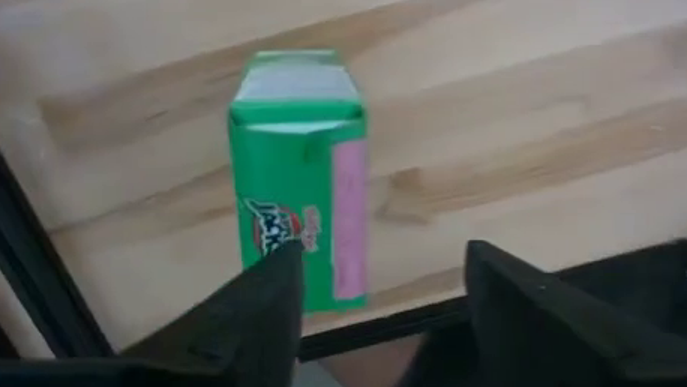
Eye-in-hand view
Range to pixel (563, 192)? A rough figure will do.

Roughly 29cm.

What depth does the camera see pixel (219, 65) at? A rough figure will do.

Roughly 24cm.

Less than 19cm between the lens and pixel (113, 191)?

No.

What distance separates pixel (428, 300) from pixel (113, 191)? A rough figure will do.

Roughly 20cm.

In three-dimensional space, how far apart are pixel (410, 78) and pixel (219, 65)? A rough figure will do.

Roughly 10cm.

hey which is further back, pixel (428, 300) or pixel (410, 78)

Pixel (428, 300).

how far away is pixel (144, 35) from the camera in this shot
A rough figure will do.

Roughly 23cm.

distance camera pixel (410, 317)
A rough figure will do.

Roughly 32cm.

